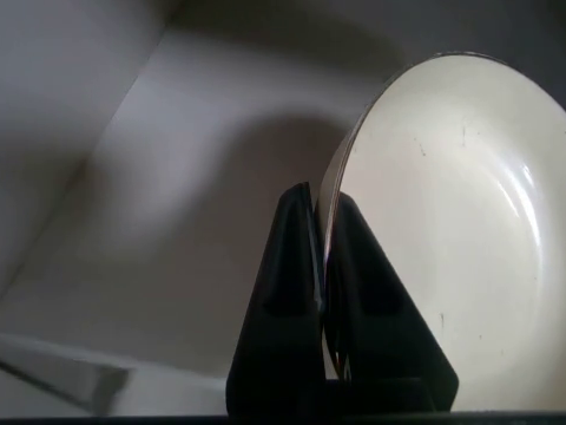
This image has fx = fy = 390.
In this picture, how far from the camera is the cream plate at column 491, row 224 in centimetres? Looks like 15.0 cm.
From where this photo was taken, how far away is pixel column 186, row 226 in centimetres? 18.5 cm.
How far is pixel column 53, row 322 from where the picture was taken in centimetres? Looks like 15.5 cm.
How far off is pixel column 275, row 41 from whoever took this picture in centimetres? It's roughly 25.3 cm from the lens.
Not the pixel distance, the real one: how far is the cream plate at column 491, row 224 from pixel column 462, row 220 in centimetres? Roughly 1.4 cm in a straight line.
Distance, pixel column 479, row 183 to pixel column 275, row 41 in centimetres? Around 16.5 cm.
